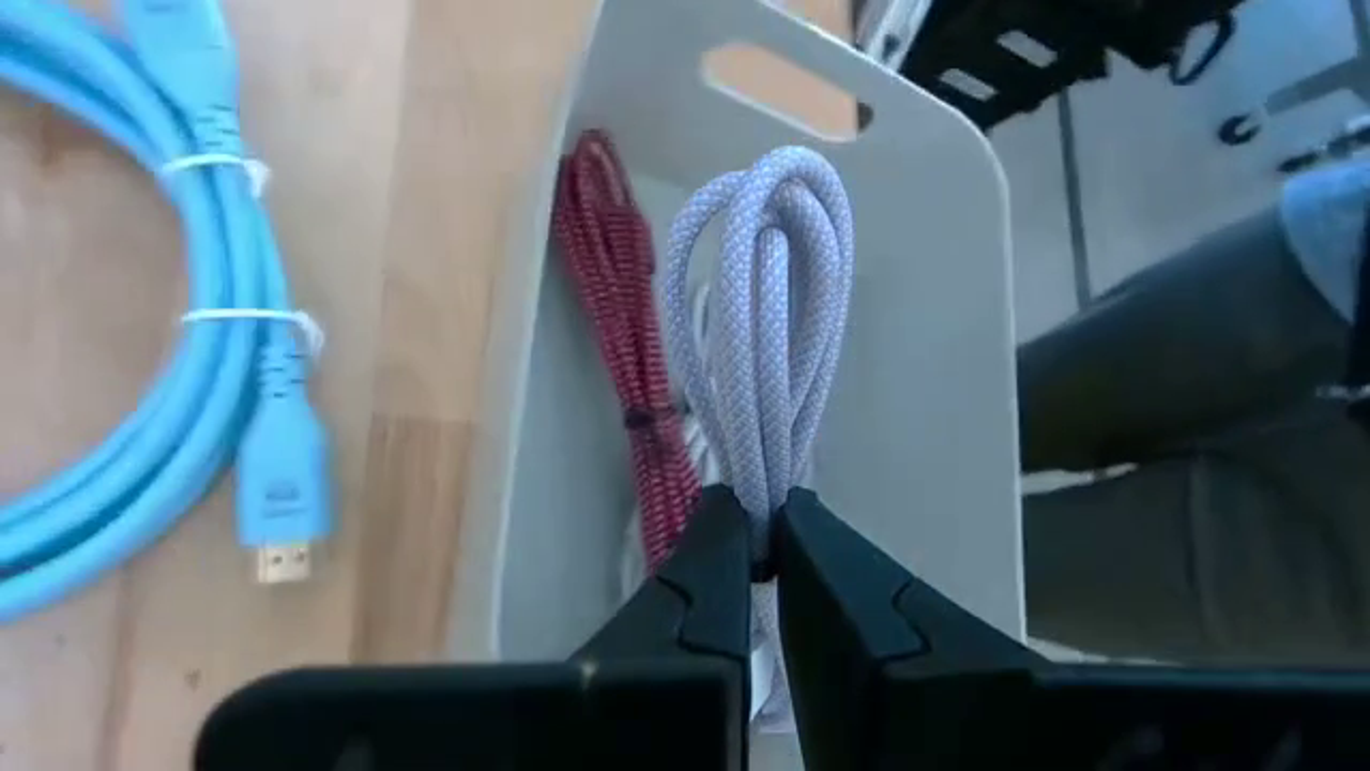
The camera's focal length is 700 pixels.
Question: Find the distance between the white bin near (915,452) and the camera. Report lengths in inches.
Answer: 8.6 in

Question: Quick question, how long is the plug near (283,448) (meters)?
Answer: 0.056 m

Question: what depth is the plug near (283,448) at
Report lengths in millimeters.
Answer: 159 mm

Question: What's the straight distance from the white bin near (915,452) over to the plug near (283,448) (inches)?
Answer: 6.9 in

